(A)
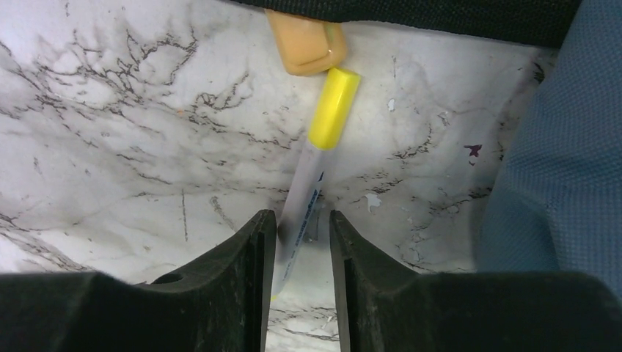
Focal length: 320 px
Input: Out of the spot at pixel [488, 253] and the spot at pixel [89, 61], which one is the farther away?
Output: The spot at pixel [89, 61]
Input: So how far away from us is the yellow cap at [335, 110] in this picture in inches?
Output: 4.8 inches
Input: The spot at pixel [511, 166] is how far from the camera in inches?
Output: 3.8 inches
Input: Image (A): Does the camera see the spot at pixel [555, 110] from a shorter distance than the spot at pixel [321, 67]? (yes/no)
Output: Yes
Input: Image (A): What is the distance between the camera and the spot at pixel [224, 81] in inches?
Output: 5.2 inches
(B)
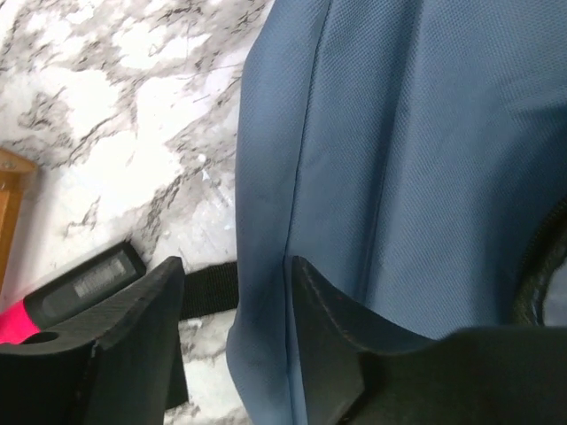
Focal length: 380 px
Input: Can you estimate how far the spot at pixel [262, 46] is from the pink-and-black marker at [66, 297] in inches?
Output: 6.8 inches
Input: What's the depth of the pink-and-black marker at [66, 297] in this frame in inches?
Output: 8.2 inches
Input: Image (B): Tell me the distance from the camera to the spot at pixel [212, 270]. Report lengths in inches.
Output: 8.4 inches
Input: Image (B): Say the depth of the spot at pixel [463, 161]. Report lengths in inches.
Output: 6.4 inches
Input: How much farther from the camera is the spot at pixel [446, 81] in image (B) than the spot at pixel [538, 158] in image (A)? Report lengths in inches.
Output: 2.6 inches
